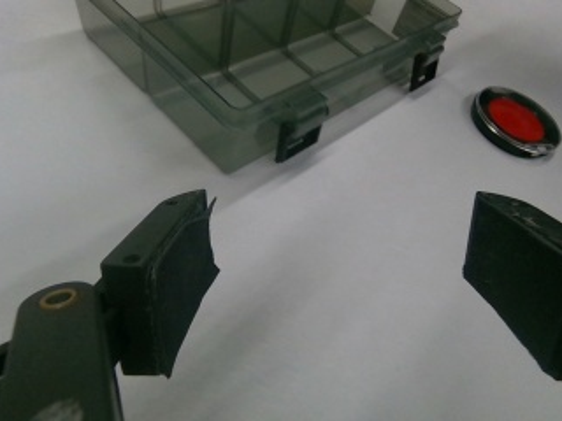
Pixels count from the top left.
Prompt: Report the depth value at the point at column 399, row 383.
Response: 14.3 cm

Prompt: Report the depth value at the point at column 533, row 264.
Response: 6.4 cm

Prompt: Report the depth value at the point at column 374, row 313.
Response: 15.8 cm

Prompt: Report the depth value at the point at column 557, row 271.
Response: 5.8 cm

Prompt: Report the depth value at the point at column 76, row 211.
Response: 15.7 cm

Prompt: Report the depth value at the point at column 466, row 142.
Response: 23.4 cm

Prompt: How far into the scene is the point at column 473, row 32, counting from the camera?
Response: 32.2 cm

